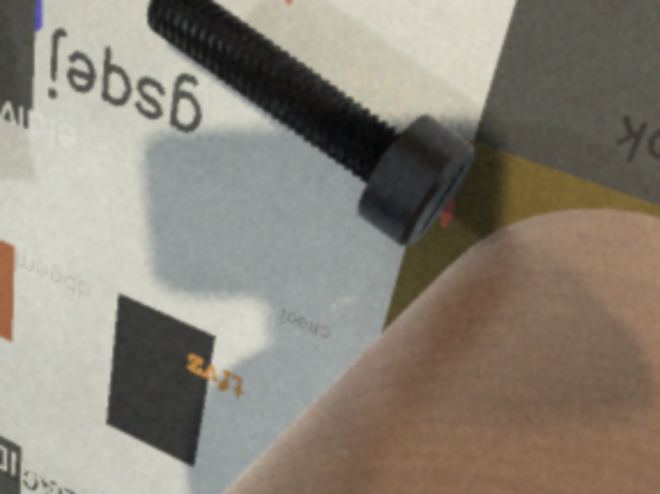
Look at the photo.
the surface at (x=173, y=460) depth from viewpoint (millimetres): 187
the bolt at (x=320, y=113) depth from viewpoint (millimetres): 120
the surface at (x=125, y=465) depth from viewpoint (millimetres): 196
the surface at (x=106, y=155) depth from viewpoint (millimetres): 167
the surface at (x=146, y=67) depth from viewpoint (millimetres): 155
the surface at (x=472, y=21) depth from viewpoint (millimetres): 119
